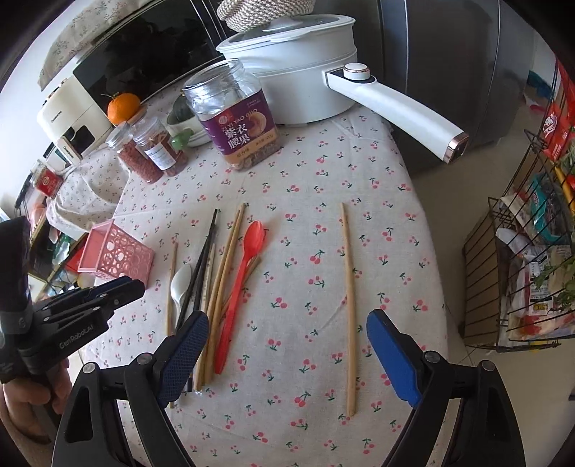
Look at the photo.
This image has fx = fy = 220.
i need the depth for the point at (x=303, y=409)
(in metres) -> It's roughly 0.180 m from the lens.
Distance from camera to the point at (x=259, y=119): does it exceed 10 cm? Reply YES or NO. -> YES
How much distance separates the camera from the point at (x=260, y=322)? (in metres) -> It's roughly 0.231 m from the lens.
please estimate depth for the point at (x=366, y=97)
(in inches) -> I'd say 8.1 in.
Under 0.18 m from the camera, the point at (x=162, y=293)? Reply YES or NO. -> NO
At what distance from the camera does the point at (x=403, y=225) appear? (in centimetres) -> 23.4 cm, roughly.
